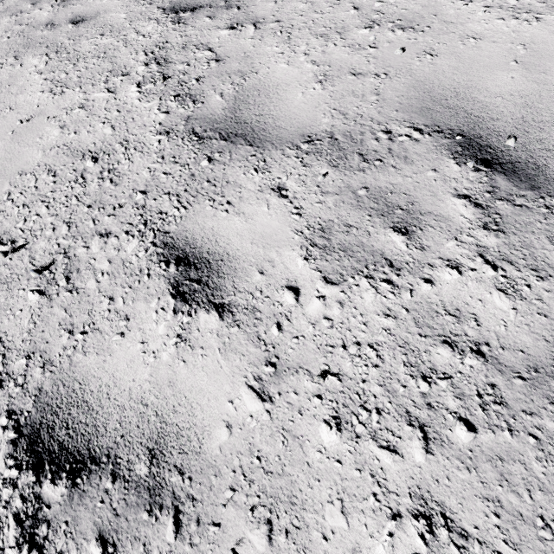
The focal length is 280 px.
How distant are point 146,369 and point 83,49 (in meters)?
3.55

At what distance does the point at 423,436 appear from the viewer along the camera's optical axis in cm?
116

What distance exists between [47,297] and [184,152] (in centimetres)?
133

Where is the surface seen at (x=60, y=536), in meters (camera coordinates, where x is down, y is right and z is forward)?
(1.10, -0.92, 1.18)

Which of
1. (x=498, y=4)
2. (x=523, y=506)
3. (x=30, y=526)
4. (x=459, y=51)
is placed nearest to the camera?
(x=523, y=506)

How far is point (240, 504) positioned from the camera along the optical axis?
3.75 ft

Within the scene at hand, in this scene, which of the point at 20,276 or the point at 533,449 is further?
the point at 20,276

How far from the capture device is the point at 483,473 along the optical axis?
1.08 meters

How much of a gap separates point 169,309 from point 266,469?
3.04ft

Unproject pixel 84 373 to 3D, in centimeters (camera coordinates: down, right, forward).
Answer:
(51, -102, 146)

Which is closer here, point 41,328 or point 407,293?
point 407,293

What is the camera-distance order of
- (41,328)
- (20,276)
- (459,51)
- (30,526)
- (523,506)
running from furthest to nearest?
(459,51)
(20,276)
(41,328)
(30,526)
(523,506)

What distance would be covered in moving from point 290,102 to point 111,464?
252cm

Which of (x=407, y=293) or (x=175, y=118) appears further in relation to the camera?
(x=175, y=118)

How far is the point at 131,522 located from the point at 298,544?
27.6 inches

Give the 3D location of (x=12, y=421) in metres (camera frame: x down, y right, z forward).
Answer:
(0.73, -1.34, 1.41)

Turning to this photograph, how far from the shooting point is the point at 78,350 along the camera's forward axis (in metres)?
1.52

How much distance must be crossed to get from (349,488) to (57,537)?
1249mm

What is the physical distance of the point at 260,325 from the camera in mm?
1447

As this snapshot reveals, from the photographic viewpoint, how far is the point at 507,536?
100cm

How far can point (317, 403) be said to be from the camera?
1.26m

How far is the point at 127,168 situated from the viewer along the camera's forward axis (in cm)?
209

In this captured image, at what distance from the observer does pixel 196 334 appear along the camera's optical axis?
4.83ft
